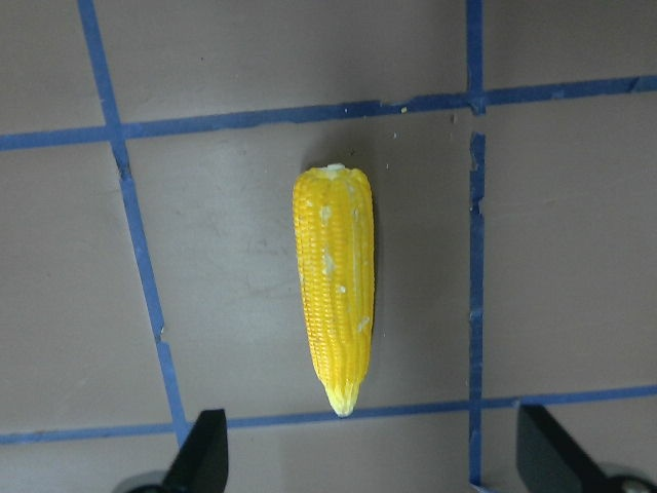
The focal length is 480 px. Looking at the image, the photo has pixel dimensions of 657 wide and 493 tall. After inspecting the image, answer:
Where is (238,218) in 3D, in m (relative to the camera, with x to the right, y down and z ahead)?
(-0.068, -0.019, 0.334)

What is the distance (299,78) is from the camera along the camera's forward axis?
0.988 ft

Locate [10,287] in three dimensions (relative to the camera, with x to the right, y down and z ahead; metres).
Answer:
(-0.239, 0.030, 0.351)

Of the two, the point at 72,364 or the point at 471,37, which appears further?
the point at 72,364

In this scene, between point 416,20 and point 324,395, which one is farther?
point 324,395

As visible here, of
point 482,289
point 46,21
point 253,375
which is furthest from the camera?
point 253,375

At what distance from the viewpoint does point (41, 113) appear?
0.307 m

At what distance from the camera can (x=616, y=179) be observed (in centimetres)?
32.6

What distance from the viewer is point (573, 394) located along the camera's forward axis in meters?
0.388

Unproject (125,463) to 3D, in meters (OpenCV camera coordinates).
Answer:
(-0.181, 0.187, 0.411)

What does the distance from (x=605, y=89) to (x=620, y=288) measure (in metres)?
0.145

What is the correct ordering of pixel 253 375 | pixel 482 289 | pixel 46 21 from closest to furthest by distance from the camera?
pixel 46 21, pixel 482 289, pixel 253 375

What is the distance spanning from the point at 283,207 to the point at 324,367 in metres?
0.114

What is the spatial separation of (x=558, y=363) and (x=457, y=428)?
98mm

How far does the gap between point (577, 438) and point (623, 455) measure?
4.8 centimetres

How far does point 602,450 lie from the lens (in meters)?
0.409

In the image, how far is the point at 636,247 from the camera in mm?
343

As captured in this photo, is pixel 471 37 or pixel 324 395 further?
pixel 324 395

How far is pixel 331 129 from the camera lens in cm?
31.3

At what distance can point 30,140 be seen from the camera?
1.028 feet

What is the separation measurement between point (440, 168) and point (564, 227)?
0.099 m

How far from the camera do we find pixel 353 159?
1.050 ft

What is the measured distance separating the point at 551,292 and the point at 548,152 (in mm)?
105
